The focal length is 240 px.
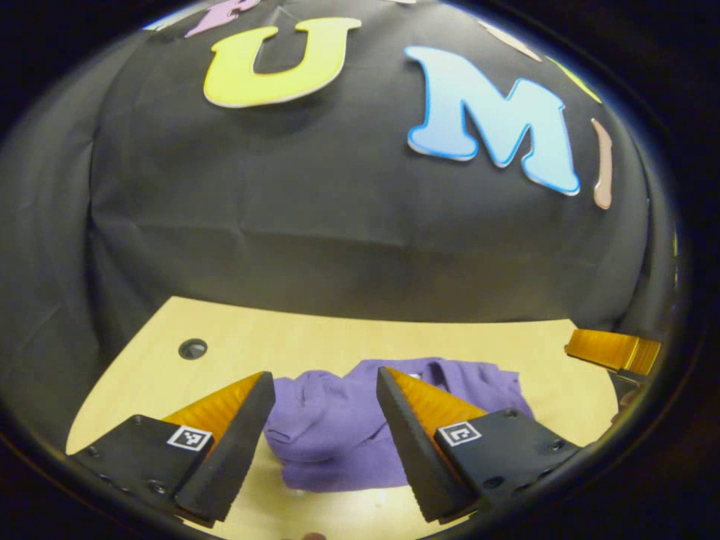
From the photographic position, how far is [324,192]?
0.402m

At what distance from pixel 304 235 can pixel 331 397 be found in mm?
326

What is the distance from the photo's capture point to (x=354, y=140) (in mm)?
359

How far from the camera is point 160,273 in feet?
1.590

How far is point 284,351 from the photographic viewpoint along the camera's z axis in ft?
1.333

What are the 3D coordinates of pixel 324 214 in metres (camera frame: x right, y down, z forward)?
(-0.063, -0.114, 0.422)

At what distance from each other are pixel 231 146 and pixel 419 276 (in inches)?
18.92

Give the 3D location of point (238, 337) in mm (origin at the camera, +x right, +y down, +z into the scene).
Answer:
(-237, 152, 412)

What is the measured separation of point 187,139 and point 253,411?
0.561 m

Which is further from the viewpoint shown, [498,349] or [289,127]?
[498,349]

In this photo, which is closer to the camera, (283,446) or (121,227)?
(283,446)

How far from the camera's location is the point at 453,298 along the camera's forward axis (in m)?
0.517

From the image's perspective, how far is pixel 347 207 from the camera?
416mm

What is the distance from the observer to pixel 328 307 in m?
0.523

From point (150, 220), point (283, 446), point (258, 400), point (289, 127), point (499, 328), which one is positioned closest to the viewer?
point (258, 400)

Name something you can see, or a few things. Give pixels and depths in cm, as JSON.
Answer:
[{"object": "black cloth wall", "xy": [329, 225], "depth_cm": 43.2}, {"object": "light wooden table", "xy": [262, 349], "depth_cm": 40.0}, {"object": "purple garment", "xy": [329, 427], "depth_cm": 25.6}]

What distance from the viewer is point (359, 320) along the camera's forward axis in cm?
53.1

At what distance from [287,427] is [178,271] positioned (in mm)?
502
